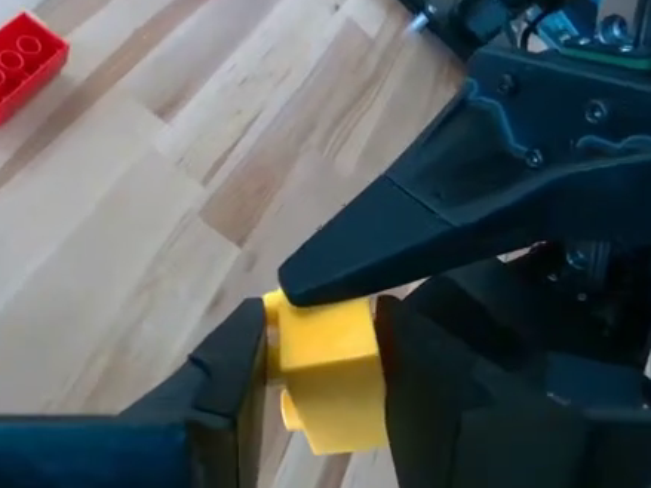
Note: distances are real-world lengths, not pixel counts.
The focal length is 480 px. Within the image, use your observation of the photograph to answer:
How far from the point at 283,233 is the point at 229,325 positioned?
261 mm

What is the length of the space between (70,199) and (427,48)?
0.420 metres

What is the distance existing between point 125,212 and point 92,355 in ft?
0.289

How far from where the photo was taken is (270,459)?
28.6 cm

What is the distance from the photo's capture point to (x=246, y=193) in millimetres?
341

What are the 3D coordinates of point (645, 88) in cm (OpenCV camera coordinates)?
(7.2, -3.5, 11.4)

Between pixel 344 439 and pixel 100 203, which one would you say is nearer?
pixel 344 439

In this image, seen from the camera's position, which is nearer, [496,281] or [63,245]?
[496,281]

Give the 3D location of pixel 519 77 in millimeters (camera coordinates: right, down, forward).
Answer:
(49, -42, 125)

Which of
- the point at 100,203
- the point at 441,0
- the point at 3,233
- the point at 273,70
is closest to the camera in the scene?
the point at 3,233

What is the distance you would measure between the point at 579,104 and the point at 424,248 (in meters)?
0.054

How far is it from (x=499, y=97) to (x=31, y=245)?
24.4cm

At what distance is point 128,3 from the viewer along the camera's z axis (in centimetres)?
34.1

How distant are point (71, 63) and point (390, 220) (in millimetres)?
286

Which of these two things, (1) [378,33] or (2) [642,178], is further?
(1) [378,33]

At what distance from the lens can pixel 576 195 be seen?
11.2 centimetres

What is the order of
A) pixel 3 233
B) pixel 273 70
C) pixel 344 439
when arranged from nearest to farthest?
pixel 344 439, pixel 3 233, pixel 273 70

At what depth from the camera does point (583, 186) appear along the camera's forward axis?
0.111m

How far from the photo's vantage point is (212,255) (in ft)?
1.019

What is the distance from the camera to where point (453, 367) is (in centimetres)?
7.7

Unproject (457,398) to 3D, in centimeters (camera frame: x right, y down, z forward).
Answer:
(1.9, 2.3, 7.3)

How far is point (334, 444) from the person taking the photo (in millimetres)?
105

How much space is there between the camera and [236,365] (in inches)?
2.85
